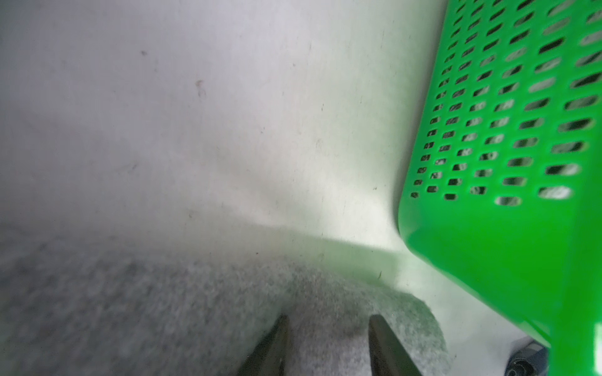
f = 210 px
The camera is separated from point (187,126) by 8.3 cm.
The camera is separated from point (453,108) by 12.1 cm.
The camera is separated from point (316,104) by 11.0 cm.
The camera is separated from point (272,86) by 9.8 cm.
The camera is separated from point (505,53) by 9.8 cm.
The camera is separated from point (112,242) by 7.6 cm.
